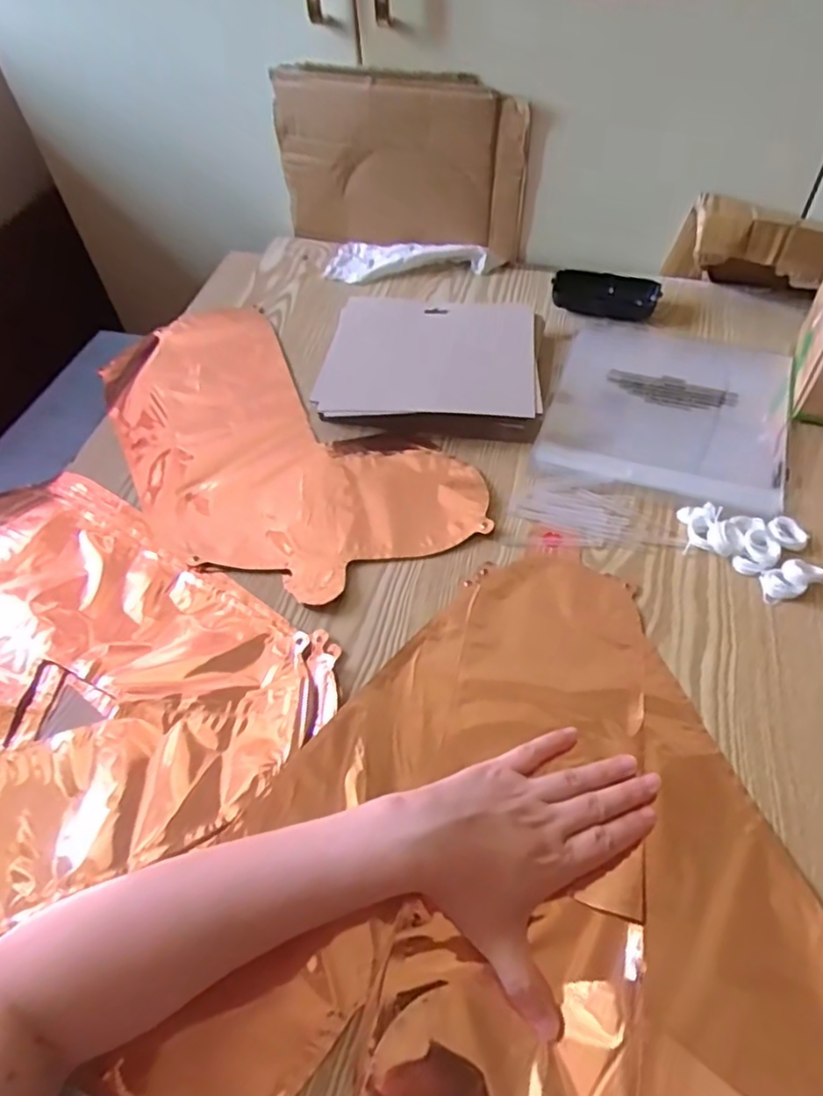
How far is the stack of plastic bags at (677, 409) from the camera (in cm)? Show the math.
Edges: (546, 412), (784, 460)
Physical span: about 22.5 cm
Apparent span = sqrt((784 - 546)^2 + (460 - 412)^2) = 243 px
Focal length: about 640 px
Distance from the camera = focal length * physical span / apparent span = 640 * 22.5 / 243 = 59.3 cm
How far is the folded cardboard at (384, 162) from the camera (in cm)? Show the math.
Edges: (279, 153), (528, 153)
Physical span: about 27.9 cm
Apparent span = 528 - 279 = 249 px
Distance from the camera = focal length * physical span / apparent span = 640 * 27.9 / 249 = 71.7 cm
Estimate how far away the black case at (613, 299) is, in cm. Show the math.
Edges: (552, 289), (657, 302)
Physical span: about 11.4 cm
Apparent span = sqrt((657 - 552)^2 + (302 - 289)^2) = 106 px
Distance from the camera = focal length * physical span / apparent span = 640 * 11.4 / 106 = 68.8 cm
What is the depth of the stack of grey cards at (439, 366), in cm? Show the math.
Edges: (312, 391), (539, 392)
Physical span: about 22.3 cm
Apparent span = sqrt((539 - 312)^2 + (392 - 391)^2) = 227 px
Distance from the camera = focal length * physical span / apparent span = 640 * 22.3 / 227 = 62.9 cm
